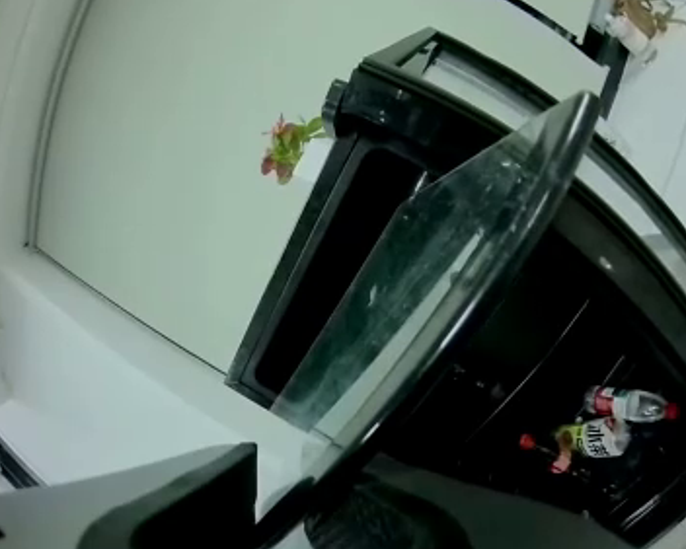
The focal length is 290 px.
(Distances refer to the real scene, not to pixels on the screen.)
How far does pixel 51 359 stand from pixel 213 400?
100.8 centimetres

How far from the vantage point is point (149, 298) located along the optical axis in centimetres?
111.5

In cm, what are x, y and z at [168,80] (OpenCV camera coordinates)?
(-61.1, -75.0, 88.4)

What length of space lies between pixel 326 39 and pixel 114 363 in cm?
146.5

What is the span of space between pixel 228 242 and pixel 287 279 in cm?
77.3

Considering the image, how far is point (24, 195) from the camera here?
3.348 feet

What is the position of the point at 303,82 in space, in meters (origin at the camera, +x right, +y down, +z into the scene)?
(-0.107, -0.616, 0.862)

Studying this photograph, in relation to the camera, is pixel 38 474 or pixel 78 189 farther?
pixel 38 474

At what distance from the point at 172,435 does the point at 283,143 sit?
4.085 feet

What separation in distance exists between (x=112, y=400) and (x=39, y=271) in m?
0.818

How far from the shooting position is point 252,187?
95.0cm

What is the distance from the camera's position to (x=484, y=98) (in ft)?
1.371

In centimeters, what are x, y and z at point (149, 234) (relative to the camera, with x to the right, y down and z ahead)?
(-77.8, -18.2, 103.3)

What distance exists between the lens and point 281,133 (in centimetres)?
45.7

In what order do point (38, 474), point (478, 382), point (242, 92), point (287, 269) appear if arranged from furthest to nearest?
point (38, 474)
point (242, 92)
point (478, 382)
point (287, 269)

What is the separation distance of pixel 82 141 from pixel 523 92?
5.188 feet

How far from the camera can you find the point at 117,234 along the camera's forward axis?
1055 mm

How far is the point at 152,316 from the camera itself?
1.139 meters

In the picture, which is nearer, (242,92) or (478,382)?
(478,382)

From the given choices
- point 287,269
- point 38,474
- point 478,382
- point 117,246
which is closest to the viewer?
point 287,269

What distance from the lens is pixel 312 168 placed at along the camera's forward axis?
1.489ft

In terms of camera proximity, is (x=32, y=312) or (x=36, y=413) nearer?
(x=32, y=312)

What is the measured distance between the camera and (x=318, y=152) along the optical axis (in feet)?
1.487
